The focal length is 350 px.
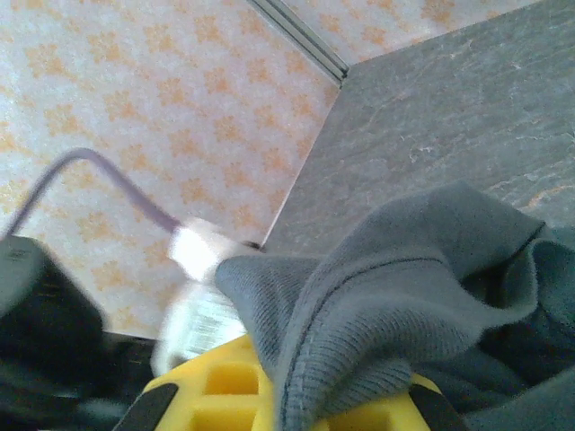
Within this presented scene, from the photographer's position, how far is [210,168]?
0.714m

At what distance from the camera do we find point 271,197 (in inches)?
31.16

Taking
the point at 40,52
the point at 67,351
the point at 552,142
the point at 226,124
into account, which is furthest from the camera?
the point at 226,124

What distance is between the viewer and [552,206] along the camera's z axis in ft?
1.059

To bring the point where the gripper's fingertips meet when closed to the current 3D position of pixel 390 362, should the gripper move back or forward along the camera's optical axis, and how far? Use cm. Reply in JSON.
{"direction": "back", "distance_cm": 2.9}

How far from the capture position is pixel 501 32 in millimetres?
468

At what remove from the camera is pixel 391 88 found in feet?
1.986

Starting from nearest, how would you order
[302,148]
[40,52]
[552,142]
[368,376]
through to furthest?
[368,376] → [552,142] → [40,52] → [302,148]

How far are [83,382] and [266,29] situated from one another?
0.727m

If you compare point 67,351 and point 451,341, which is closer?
point 451,341

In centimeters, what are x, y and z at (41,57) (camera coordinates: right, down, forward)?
(-39.4, -24.5, 55.0)

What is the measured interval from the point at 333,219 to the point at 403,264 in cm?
49.0

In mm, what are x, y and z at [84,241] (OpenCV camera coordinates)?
(-367, 52, 618)

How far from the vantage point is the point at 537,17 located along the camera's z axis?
43.4 cm

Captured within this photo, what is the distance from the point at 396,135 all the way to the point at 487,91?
13.5 cm

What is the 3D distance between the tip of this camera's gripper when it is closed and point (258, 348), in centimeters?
2.3

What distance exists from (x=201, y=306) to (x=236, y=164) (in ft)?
2.042

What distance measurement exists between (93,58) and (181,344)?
2.002ft

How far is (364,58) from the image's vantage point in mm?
735

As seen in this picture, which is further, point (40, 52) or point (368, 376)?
point (40, 52)

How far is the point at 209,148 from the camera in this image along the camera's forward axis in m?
0.707

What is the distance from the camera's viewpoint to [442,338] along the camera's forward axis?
6.6 cm

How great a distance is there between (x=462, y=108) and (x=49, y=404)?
50.6 cm

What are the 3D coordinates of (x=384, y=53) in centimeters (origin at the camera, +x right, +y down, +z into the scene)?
(18.0, -30.8, 67.6)

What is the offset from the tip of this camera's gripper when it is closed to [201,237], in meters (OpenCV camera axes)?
(-0.041, -0.024, 0.067)

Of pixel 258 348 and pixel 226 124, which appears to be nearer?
pixel 258 348

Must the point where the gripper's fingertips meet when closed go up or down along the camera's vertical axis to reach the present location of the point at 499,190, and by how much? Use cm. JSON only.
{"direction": "up", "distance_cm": 5.8}
